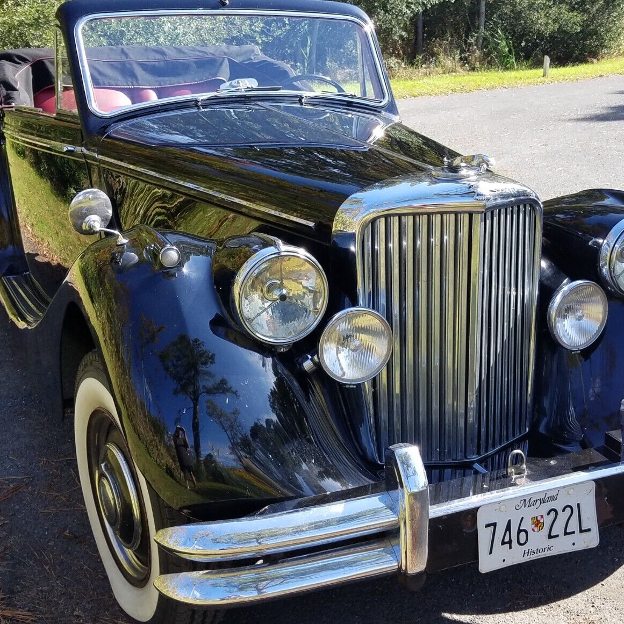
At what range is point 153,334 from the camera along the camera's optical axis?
2.14m

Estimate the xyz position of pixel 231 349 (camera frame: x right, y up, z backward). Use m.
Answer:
(-0.21, -0.10, -2.13)

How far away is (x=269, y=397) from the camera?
212 cm

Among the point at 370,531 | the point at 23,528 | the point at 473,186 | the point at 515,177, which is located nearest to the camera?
the point at 370,531

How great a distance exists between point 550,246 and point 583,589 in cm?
115

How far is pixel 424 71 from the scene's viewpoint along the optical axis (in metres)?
20.1

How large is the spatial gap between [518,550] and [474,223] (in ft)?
2.92

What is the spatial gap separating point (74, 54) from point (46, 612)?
227cm

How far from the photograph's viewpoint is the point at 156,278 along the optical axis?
2.22 meters

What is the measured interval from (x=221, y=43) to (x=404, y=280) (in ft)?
6.30

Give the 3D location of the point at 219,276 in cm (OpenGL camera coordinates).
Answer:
(-26, 10, -222)

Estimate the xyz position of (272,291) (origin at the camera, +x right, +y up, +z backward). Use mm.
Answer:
(-106, 56, -2115)

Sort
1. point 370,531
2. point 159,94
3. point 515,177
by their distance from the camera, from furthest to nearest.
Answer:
1. point 515,177
2. point 159,94
3. point 370,531

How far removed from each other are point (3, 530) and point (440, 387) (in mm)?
1670

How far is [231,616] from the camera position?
246 cm

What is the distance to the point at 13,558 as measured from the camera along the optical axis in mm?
2740

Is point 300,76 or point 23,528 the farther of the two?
point 300,76

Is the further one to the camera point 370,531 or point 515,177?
point 515,177

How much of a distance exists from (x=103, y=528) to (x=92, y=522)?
9 cm

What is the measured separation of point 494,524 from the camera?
199 centimetres

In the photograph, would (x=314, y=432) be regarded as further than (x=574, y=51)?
No

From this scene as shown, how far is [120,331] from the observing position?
2.19 meters

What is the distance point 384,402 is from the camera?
2.29 m
